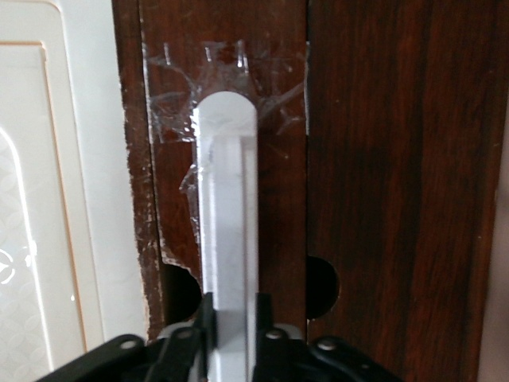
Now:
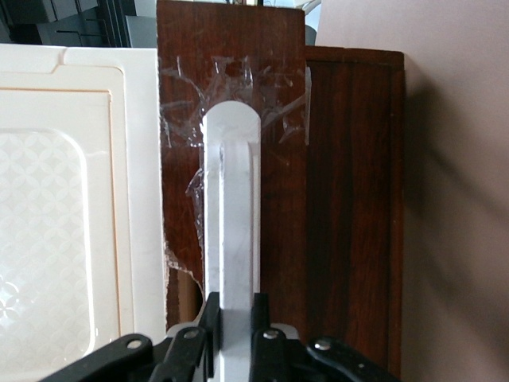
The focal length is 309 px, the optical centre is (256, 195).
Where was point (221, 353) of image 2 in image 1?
moved
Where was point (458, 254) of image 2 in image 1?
out of view
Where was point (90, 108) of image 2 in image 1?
[15, 72]
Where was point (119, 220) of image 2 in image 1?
[77, 236]
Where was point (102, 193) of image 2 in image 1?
[49, 199]
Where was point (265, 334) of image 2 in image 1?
on the gripper
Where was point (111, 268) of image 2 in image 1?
[72, 300]
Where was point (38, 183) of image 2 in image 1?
out of view
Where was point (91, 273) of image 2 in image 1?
[44, 306]
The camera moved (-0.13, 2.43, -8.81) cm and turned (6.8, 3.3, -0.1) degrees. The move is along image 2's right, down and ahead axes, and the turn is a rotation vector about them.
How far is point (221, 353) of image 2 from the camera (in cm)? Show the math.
In image 1: it moved, so can't triangulate
Depth by eye ≈ 13.9 cm
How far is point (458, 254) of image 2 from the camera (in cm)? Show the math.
In image 1: out of view, so can't triangulate
Depth by eye ≈ 20.8 cm
